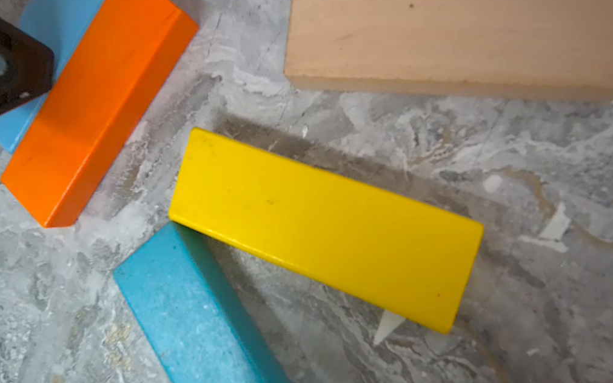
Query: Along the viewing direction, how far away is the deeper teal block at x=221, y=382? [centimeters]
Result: Estimated at 12.4 centimeters.
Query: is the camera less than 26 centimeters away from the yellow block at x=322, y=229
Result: Yes.
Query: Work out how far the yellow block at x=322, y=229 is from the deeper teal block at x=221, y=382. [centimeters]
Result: About 5.5 centimeters apart.
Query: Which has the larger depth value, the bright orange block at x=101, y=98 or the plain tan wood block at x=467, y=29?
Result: The bright orange block, it's more distant.
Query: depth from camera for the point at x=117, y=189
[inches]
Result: Roughly 6.0 inches from the viewpoint.
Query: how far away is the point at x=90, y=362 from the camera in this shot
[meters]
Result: I'd say 0.151 meters.
